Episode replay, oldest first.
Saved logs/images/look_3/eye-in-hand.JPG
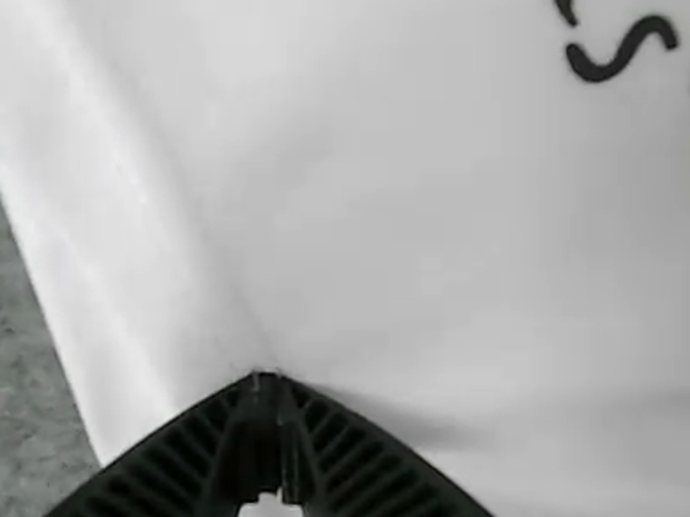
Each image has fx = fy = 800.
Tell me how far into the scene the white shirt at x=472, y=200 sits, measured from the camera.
about 11.7 centimeters
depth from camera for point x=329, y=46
about 10.7 centimeters
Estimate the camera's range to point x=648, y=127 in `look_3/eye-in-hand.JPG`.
about 11.5 centimeters
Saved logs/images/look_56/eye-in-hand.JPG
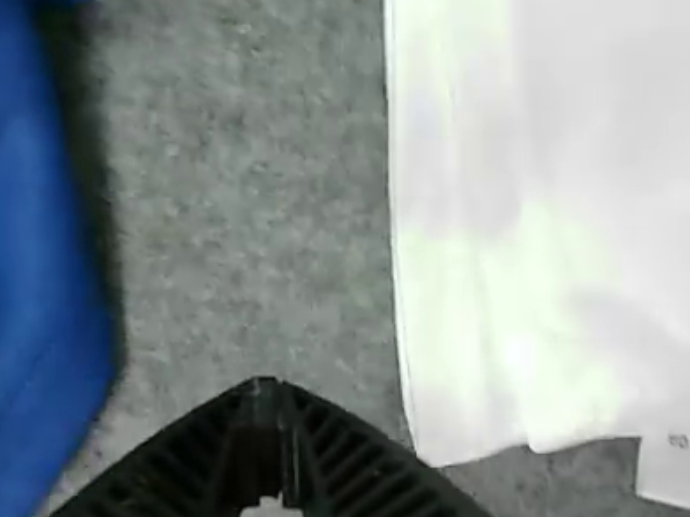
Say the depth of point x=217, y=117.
about 16.3 centimeters
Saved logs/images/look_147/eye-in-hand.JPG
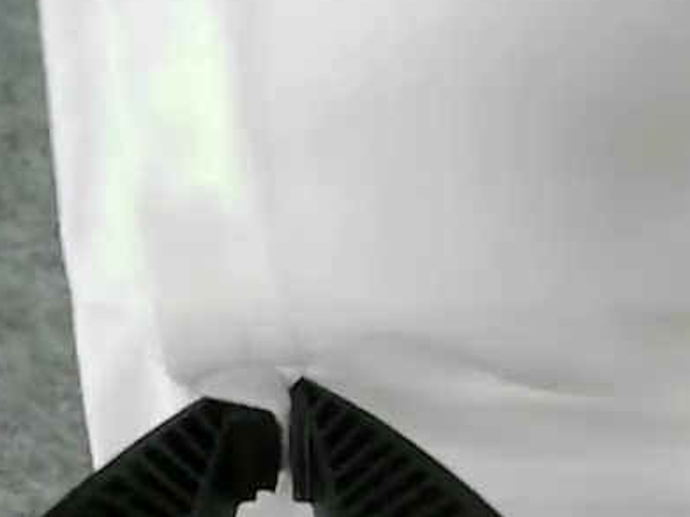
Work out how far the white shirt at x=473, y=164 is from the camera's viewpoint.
about 11.6 centimeters
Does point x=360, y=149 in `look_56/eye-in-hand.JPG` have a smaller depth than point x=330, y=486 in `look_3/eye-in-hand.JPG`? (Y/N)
N
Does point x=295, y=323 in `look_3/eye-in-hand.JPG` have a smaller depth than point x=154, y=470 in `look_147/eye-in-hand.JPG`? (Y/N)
N
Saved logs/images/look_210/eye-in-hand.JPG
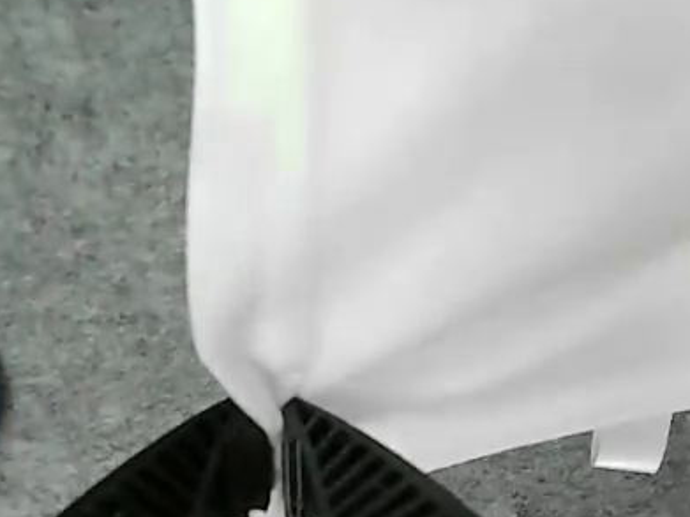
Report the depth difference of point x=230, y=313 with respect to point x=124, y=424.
about -2.8 centimeters
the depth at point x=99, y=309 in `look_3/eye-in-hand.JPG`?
about 12.0 centimeters
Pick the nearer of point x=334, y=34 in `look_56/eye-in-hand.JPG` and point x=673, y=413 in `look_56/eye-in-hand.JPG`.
point x=334, y=34 in `look_56/eye-in-hand.JPG`
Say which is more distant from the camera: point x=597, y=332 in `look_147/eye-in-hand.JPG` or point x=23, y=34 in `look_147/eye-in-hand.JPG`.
point x=597, y=332 in `look_147/eye-in-hand.JPG`
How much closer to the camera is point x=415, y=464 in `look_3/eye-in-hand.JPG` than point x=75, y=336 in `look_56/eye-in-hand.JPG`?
6.0 centimeters
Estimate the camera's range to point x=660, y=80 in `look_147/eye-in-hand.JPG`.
about 11.1 centimeters
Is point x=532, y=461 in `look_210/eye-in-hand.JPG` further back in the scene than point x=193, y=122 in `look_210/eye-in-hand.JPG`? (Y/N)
Y
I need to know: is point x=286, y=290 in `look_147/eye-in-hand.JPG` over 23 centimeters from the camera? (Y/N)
N
